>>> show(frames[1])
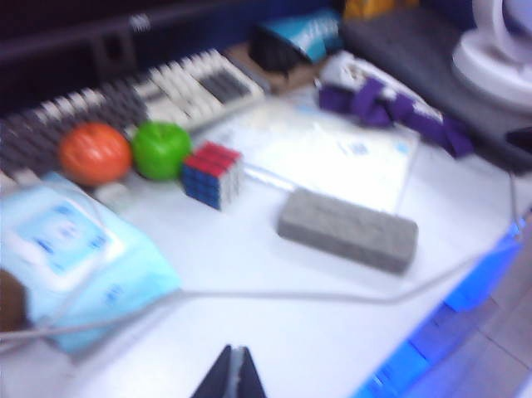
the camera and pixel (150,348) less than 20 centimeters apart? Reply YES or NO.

NO.

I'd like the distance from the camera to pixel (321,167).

It's about 54.4 centimeters away.

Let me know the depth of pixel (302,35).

Depth: 74.7 centimeters.

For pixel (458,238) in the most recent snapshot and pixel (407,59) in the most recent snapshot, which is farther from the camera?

It would be pixel (407,59) in the most recent snapshot.

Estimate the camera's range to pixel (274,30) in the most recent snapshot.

Its depth is about 76.7 centimeters.

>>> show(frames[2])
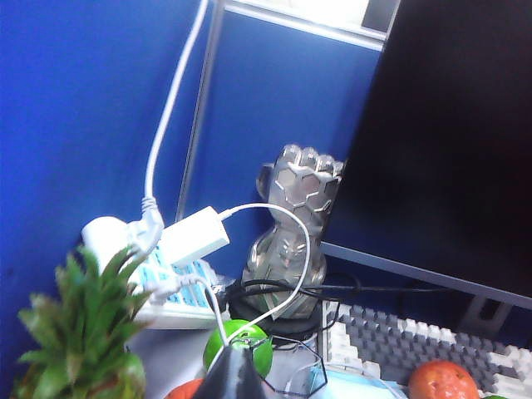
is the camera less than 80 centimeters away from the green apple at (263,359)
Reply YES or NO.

YES.

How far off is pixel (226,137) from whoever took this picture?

Maybe 66.6 centimeters.

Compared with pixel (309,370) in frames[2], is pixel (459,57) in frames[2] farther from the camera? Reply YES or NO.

NO.

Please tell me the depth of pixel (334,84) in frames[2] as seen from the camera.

About 61.4 centimeters.

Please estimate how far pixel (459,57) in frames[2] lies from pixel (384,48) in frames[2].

Straight line: 7.8 centimeters.

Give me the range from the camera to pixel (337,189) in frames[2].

About 47.8 centimeters from the camera.

